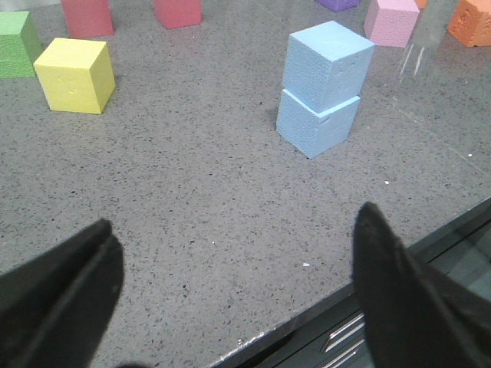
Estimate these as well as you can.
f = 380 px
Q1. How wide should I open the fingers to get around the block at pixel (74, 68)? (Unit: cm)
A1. 8.5cm

